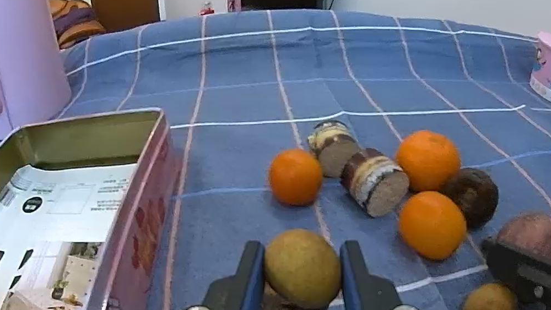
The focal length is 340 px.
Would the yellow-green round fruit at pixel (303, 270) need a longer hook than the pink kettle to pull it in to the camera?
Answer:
No
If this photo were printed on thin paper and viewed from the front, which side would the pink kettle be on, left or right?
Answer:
Left
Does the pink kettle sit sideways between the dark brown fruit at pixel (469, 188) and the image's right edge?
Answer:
No
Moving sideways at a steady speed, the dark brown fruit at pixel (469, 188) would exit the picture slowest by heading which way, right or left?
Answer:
Left
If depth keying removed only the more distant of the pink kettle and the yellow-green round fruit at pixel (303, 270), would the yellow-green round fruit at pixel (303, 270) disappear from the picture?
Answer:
No
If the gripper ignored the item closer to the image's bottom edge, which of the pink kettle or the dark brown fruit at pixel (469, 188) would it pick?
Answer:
The pink kettle
